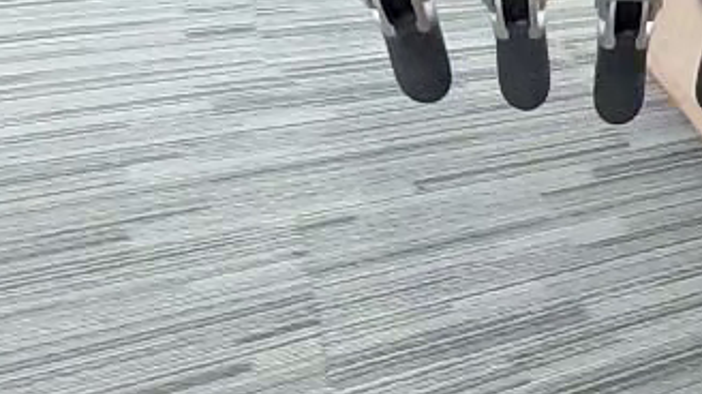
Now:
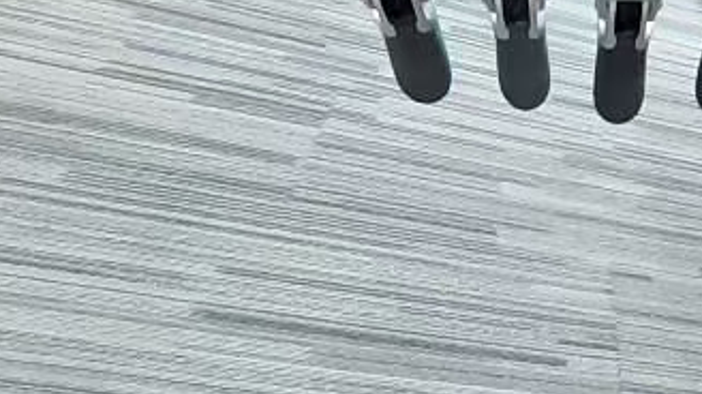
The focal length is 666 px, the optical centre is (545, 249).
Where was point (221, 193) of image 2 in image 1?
out of view
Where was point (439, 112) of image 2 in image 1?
[109, 117]
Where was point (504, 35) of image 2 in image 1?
on the gripper
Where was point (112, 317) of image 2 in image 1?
out of view
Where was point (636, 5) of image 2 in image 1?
on the gripper
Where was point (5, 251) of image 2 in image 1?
out of view
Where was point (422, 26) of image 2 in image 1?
on the gripper
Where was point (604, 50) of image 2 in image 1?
on the gripper
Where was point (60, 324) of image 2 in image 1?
out of view
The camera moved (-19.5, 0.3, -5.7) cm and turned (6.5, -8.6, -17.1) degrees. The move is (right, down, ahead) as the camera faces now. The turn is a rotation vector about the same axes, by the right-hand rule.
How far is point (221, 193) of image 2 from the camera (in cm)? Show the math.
In image 1: out of view, so can't triangulate
Depth by eye ≈ 75.9 cm
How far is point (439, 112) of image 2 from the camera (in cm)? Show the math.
In image 1: (109, 117)
Lens distortion: small
Corrected for the turn = (109, 117) rotated by (-6.5, 8.6, 17.1) degrees = (287, 104)
Disparity in x = 287 - 439 = -152 px
Pixels from centre = 287 - 545 = -258 px
Depth = (focal length × move right - pixels from centre × move ahead) / disparity = (666 × (-19.5) - (-258) × (-5.7)) / (-152) = (-12987 - 1470.6) / (-152) = -14457.6 / (-152) = 95.1 cm
